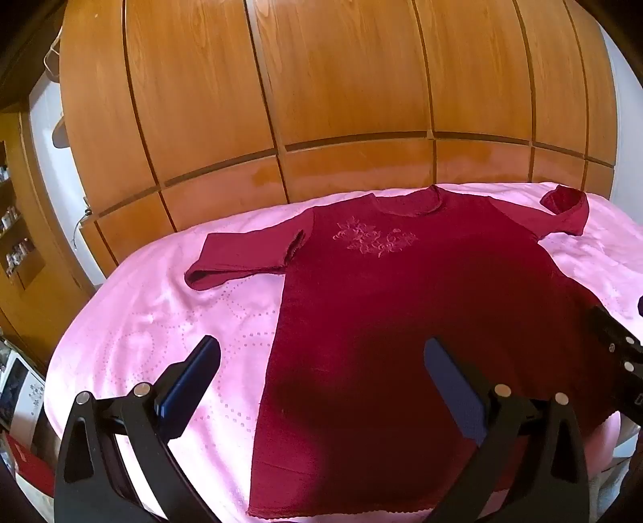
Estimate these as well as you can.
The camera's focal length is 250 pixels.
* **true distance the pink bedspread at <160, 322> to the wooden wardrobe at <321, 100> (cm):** 57.8
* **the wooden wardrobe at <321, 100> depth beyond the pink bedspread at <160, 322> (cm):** 17.5
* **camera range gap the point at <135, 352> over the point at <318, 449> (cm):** 11.2
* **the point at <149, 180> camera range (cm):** 59.0
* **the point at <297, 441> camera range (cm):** 17.1
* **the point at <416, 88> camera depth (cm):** 46.9
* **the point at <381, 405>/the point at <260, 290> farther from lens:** point at <260, 290>
